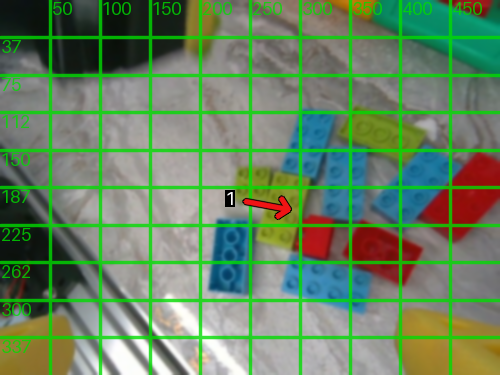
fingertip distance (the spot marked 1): 19.6 cm
